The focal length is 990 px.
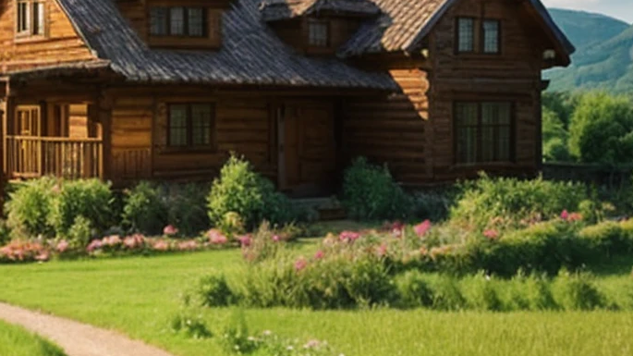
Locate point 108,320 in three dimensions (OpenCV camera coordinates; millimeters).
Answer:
(-2885, 1977, 13686)

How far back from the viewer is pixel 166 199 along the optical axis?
23.5 m

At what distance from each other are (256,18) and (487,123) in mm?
7875

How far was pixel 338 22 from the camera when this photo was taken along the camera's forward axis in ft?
99.2

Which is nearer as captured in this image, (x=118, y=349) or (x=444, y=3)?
(x=118, y=349)

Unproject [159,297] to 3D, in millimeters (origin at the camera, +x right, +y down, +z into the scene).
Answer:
(-2413, 1828, 15193)

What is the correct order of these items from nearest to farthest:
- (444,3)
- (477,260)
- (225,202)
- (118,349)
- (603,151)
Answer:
(118,349) < (477,260) < (225,202) < (444,3) < (603,151)

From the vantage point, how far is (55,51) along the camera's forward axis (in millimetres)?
26026

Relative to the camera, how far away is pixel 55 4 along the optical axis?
25849mm

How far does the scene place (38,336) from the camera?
39.6 feet

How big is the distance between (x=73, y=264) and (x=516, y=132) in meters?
17.3

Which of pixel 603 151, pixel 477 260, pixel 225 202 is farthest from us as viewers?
pixel 603 151

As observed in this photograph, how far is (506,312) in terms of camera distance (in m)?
15.7

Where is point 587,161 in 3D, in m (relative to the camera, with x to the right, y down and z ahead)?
(13.02, -0.89, 50.10)

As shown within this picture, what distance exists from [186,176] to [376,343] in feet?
47.7

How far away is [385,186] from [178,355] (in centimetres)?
1604

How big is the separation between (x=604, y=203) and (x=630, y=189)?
4127mm

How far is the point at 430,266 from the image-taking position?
1852 cm

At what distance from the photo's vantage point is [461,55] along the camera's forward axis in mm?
30252

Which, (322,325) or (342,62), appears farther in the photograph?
(342,62)

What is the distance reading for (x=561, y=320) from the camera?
1467cm

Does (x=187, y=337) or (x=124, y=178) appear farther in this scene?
(x=124, y=178)

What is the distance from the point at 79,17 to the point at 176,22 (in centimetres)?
295
